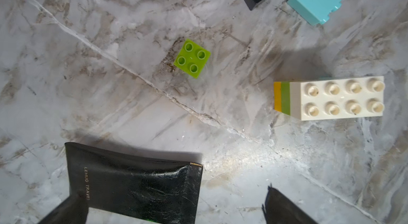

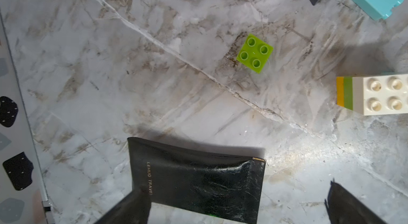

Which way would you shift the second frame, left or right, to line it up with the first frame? Left.
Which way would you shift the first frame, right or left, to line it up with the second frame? Right.
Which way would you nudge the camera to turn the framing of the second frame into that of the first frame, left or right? Right.
